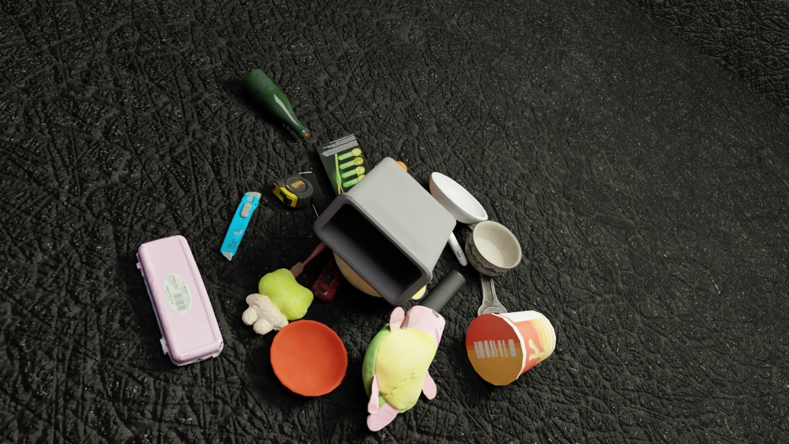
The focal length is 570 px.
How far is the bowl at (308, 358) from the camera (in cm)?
87.2
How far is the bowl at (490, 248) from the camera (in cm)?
114.4
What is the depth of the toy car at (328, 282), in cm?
97.8
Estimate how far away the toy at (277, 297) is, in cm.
90.0
